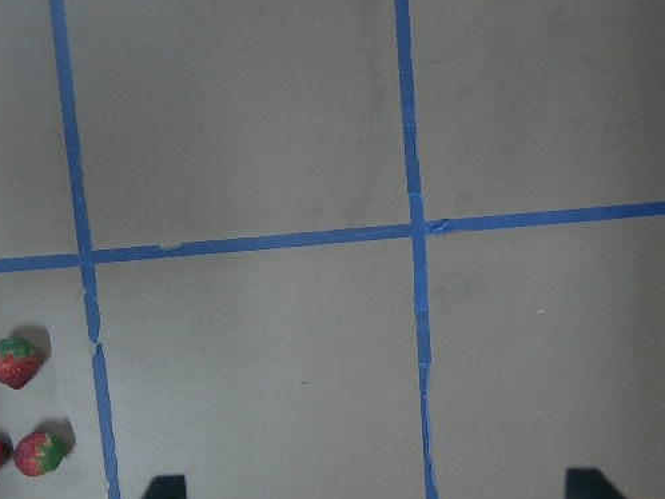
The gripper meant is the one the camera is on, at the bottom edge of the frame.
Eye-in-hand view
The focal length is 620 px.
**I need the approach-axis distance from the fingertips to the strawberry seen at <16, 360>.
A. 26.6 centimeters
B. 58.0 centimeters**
A.

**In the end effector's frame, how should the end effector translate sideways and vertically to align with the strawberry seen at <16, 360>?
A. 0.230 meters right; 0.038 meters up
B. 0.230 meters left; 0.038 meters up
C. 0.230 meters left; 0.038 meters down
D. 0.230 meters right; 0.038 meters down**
C.

